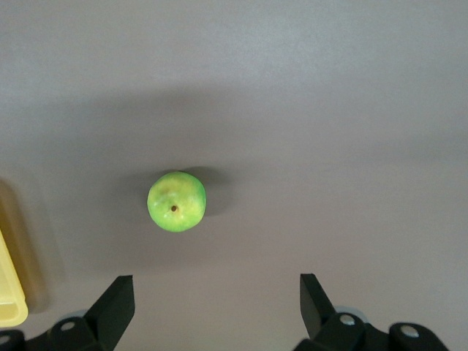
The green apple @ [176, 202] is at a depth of 14 inches.
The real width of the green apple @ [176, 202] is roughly 3 inches.
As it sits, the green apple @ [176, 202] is 3 inches tall.
